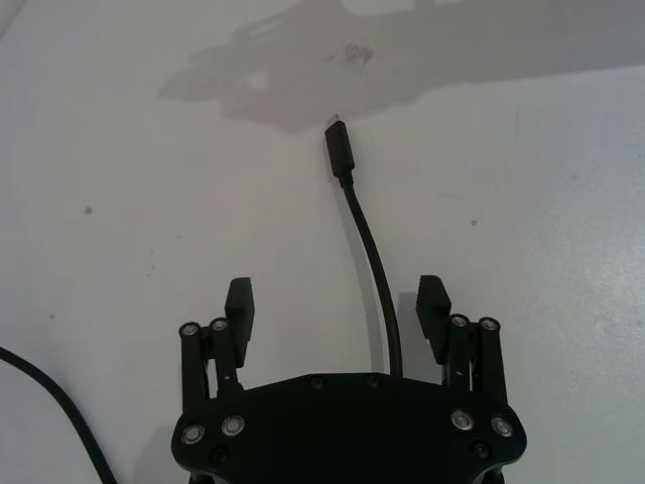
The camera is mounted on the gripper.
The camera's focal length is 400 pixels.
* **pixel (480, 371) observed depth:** 132 mm.
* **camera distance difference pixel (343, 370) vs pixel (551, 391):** 26 mm.
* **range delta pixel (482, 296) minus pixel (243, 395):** 65 mm.
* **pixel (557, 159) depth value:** 185 mm.
